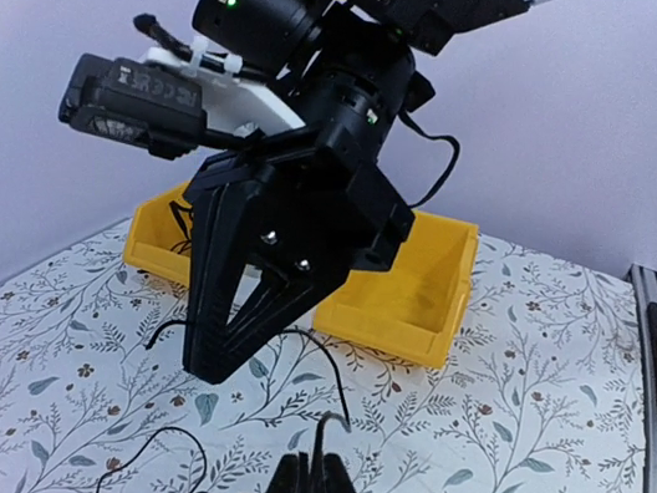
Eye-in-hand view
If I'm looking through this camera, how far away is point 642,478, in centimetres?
24.6
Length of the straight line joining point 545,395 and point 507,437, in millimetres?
69
